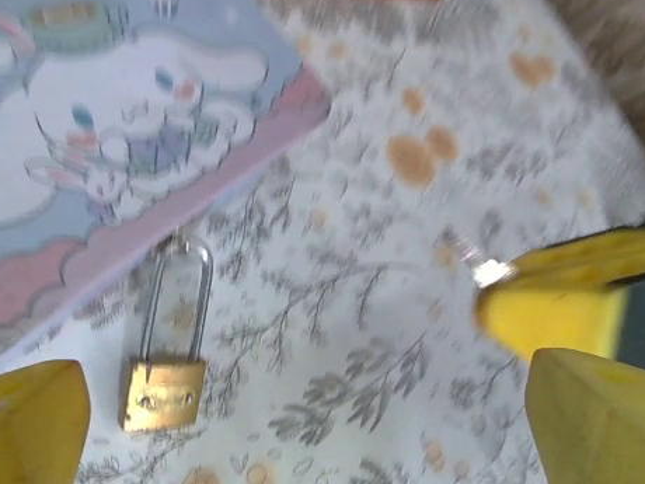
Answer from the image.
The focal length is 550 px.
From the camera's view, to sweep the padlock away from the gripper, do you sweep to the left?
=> yes
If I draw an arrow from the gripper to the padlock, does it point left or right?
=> left
